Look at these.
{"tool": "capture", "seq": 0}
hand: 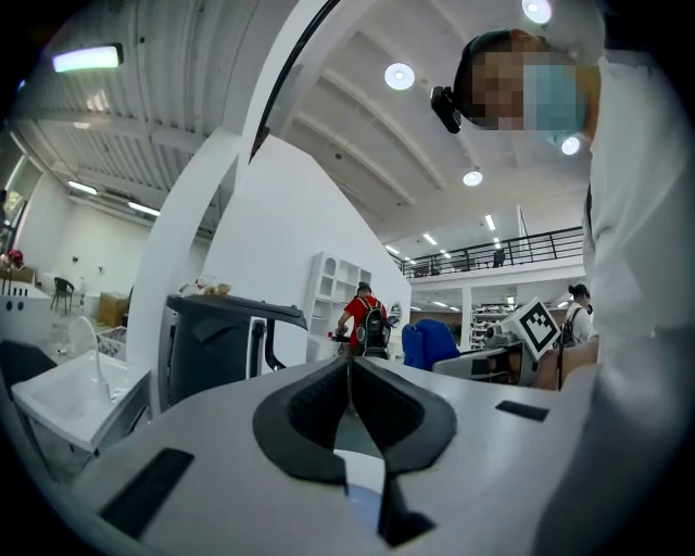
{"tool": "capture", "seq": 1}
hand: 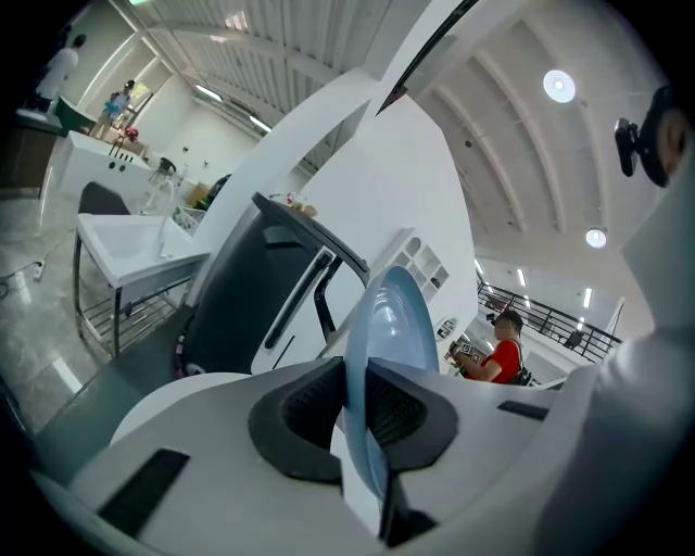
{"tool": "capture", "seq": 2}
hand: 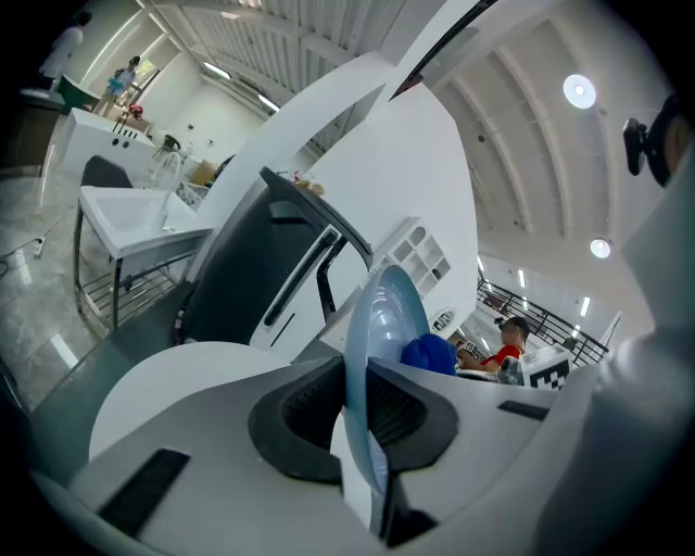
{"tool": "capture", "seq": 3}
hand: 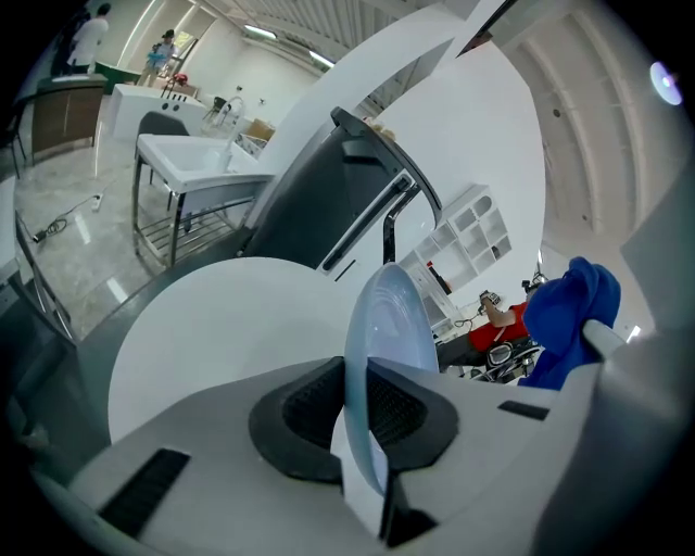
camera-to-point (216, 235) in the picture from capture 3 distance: 1.0 m.
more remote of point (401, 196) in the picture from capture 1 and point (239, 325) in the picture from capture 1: Point (401, 196) in the picture from capture 1.
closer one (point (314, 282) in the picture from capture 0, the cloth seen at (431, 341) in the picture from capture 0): The cloth seen at (431, 341) in the picture from capture 0.
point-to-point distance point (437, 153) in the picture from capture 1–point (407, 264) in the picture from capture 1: 1.8 m.
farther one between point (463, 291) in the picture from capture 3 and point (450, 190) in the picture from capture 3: Point (463, 291) in the picture from capture 3.
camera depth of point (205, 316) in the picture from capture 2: 0.6 m.
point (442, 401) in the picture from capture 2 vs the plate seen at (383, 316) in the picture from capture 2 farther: The plate seen at (383, 316) in the picture from capture 2.
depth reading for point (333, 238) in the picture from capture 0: 2.6 m.
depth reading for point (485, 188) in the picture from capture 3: 1.4 m.
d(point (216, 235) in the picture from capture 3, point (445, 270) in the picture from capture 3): 2.5 m.
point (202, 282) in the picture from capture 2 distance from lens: 0.6 m.
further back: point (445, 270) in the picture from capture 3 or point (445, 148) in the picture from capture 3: Point (445, 270) in the picture from capture 3.
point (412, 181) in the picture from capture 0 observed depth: 5.0 m.
